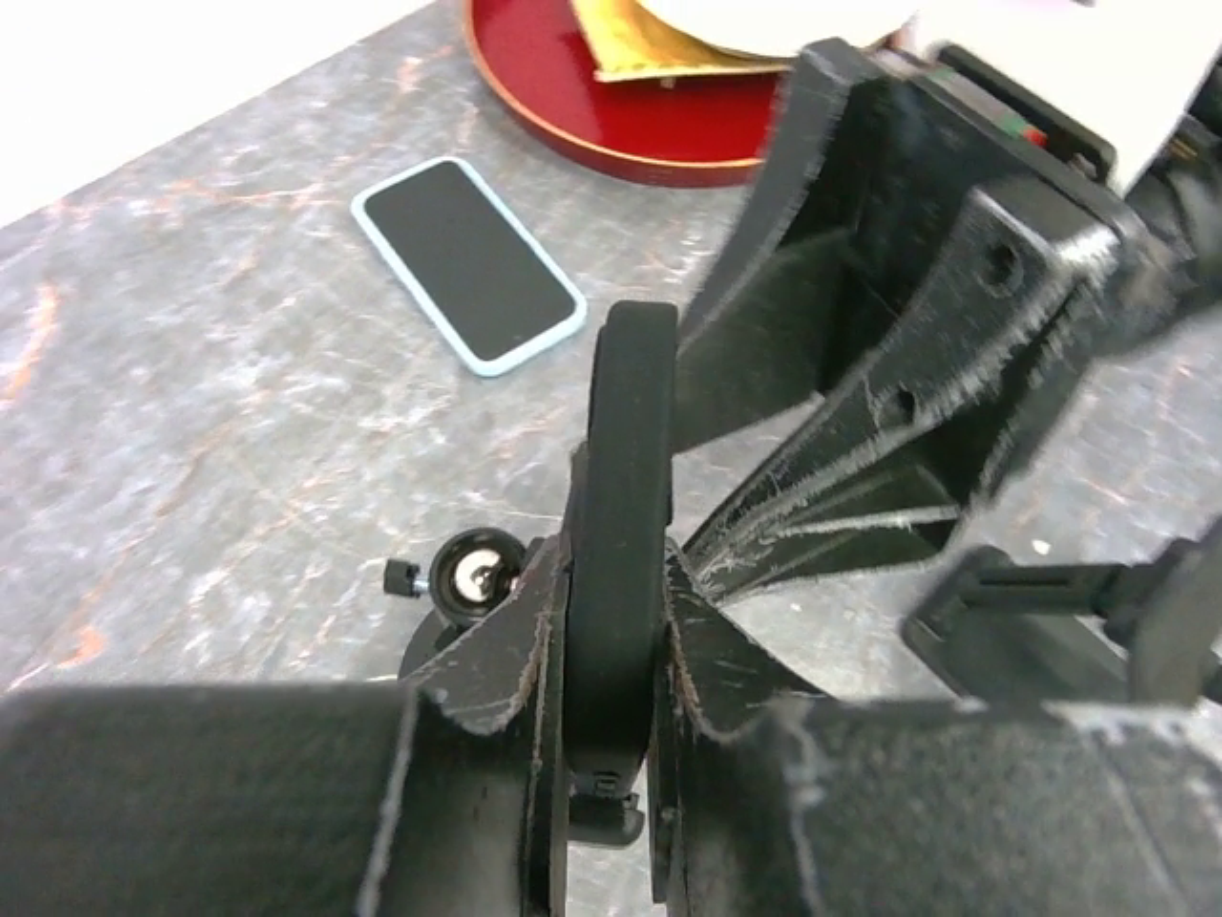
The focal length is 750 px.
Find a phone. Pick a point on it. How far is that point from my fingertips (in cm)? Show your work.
Where the fingertips would meet: at (613, 555), depth ≈ 14.9 cm
Phone: at (464, 256), depth ≈ 43.7 cm
Ahead = object depth - fingertip depth = 43.7 - 14.9 = 28.8 cm
Right of the fingertips ≈ -9.0 cm
Down from the fingertips ≈ -13.8 cm
Distance = √(ahead² + right² + down²) = √(28.8² + (-9.0)² + (-13.8)²) = 33.2 cm
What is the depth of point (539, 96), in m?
0.502
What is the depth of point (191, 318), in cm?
42.5
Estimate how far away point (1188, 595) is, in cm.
25.5
